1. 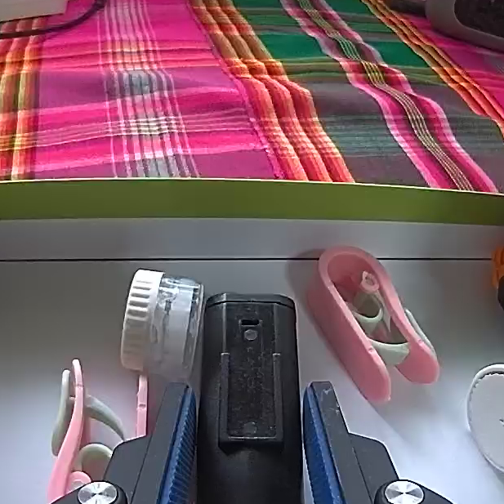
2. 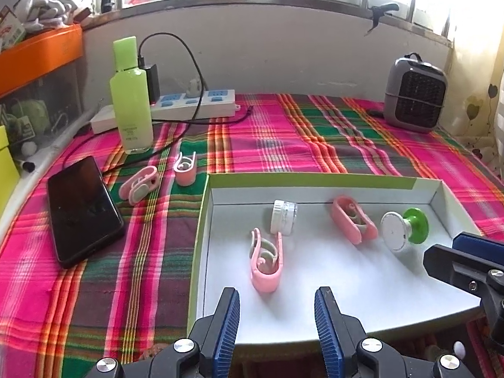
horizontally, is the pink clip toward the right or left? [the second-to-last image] right
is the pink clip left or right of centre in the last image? right
